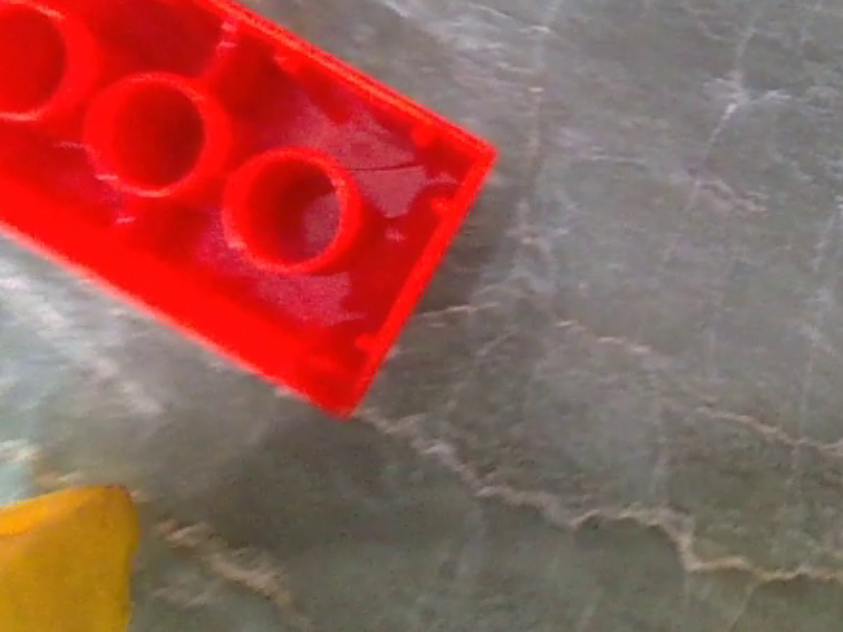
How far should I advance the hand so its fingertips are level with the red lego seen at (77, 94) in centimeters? 0.8 centimeters.
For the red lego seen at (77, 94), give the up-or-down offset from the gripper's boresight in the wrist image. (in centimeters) Up 5.2 centimeters.
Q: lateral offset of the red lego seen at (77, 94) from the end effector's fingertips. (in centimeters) Left 4.4 centimeters.
